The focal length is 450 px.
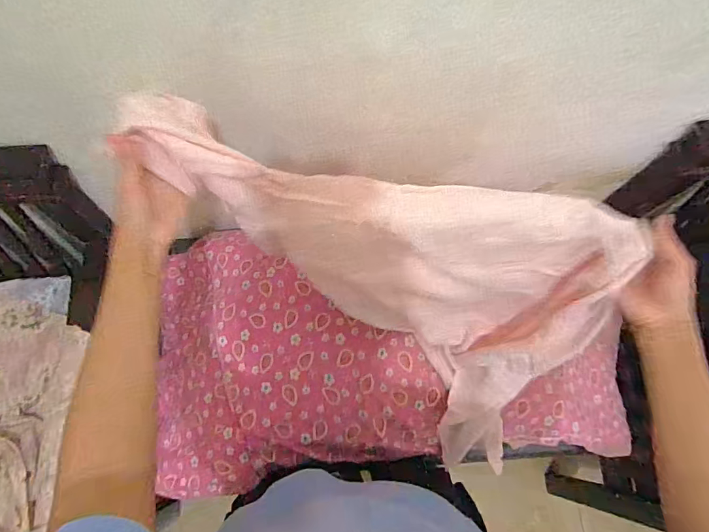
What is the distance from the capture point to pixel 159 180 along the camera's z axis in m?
0.443

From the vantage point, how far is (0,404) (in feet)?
2.762

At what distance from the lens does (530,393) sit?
78.6cm

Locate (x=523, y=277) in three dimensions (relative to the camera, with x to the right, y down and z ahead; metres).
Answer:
(0.214, 0.014, 0.586)

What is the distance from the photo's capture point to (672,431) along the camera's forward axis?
451 mm

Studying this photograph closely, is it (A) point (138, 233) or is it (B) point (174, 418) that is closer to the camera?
(A) point (138, 233)

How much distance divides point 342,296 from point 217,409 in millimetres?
306

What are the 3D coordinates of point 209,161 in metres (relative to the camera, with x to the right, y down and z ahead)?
(-0.147, -0.105, 0.449)

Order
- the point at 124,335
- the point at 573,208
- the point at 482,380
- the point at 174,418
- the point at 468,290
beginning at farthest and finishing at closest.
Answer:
the point at 174,418 → the point at 482,380 → the point at 468,290 → the point at 573,208 → the point at 124,335

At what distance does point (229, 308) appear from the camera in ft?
2.647

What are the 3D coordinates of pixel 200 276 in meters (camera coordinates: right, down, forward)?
(-0.303, 0.019, 0.873)

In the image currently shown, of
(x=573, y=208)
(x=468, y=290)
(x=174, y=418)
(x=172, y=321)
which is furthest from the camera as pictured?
(x=172, y=321)

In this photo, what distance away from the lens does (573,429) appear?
82.2cm

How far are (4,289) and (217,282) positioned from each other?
0.448m

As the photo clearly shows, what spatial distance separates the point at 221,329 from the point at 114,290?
0.392m

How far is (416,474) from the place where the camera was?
787 mm

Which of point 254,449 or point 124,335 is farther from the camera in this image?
point 254,449

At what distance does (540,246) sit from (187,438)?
0.645 meters

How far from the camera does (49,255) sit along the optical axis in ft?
2.795

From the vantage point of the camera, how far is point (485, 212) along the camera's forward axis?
532 millimetres

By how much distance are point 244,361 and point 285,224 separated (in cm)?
32.2

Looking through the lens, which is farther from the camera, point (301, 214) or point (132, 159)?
point (301, 214)

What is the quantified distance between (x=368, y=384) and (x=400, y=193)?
361 mm
